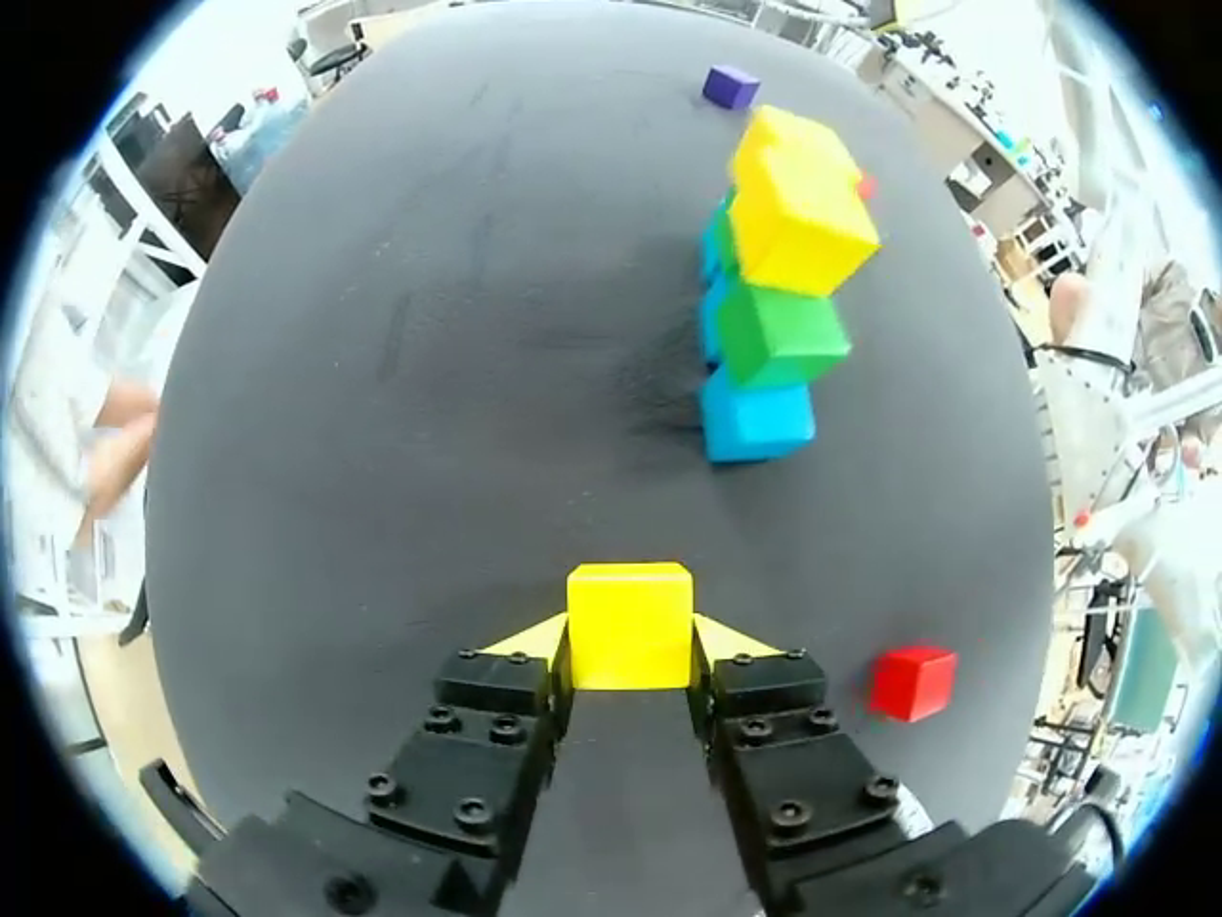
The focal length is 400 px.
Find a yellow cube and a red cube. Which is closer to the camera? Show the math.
Yellow cube: at (631, 610), depth ≈ 9.7 cm
Red cube: at (913, 677), depth ≈ 12.8 cm
Depths: 9.7 < 12.8
Answer: yellow cube
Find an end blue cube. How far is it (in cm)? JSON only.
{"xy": [753, 425], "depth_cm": 12.9}
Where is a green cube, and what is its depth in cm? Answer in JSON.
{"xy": [783, 339], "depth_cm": 10.3}
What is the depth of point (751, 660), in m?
0.077
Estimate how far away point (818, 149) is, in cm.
8.8
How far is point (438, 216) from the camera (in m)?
0.158
